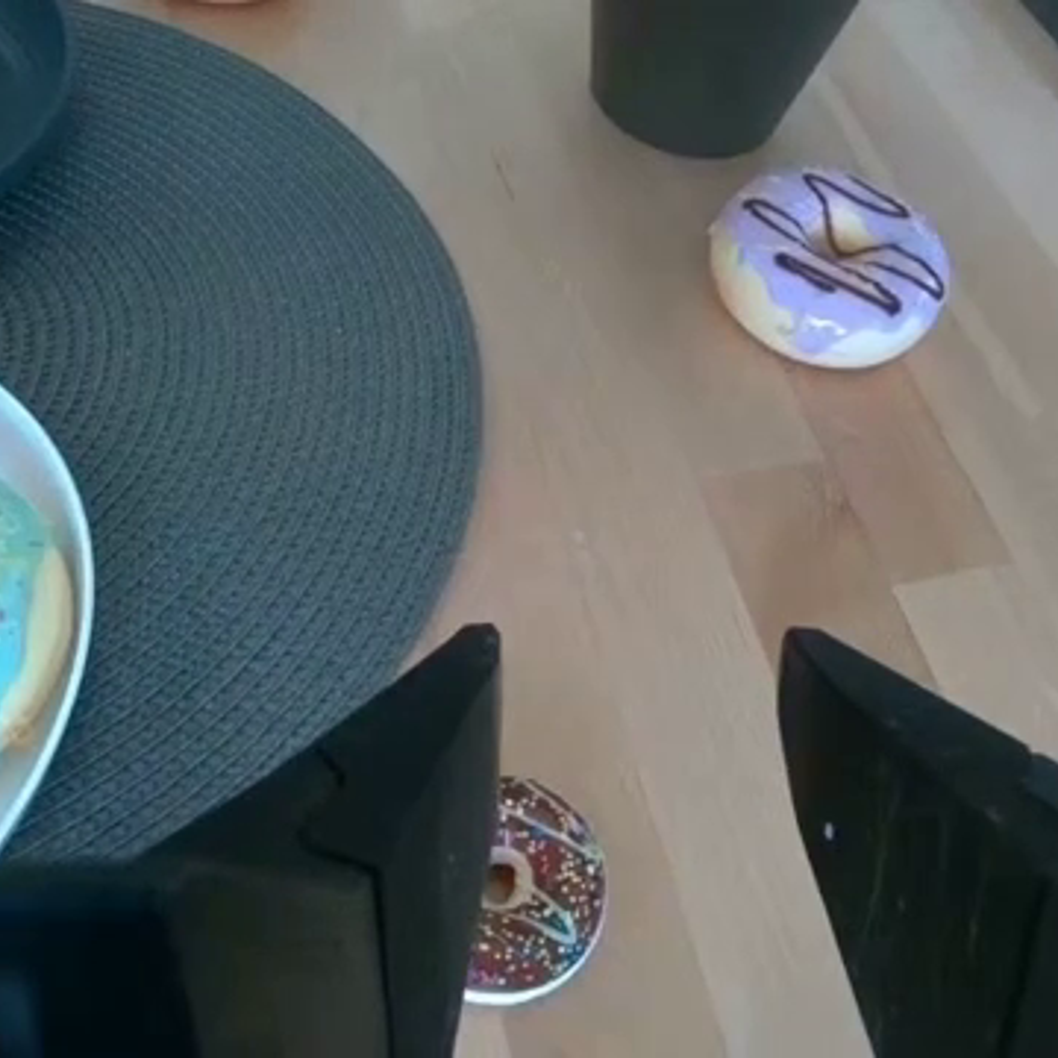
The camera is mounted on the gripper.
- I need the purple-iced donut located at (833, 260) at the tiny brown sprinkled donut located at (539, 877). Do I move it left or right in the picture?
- left
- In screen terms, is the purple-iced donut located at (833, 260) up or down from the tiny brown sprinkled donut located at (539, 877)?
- up
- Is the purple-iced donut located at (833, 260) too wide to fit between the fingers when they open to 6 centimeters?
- yes
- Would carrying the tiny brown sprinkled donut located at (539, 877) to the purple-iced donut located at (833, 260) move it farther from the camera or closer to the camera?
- farther
